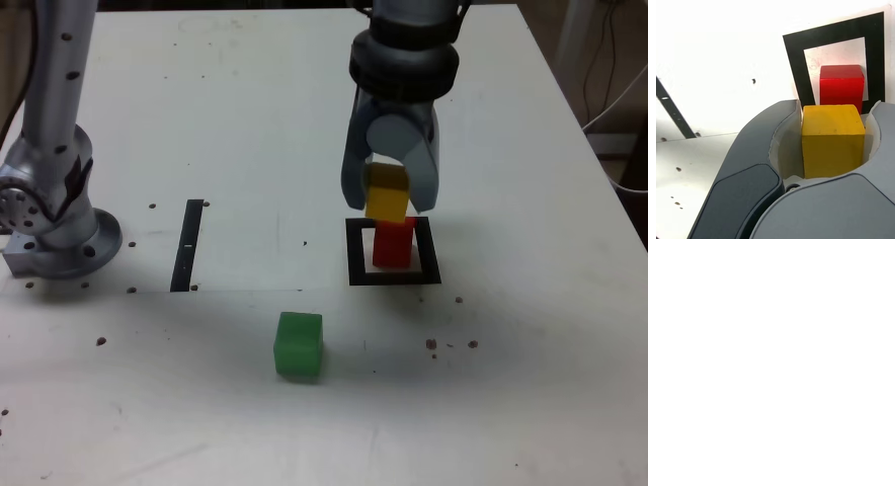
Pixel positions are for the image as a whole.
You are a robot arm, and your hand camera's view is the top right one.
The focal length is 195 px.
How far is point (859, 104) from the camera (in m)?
0.185
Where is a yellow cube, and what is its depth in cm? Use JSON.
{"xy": [833, 144], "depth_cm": 11.9}
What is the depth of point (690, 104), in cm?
25.8
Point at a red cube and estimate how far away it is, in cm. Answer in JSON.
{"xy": [842, 87], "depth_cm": 17.8}
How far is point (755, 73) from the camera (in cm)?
22.3
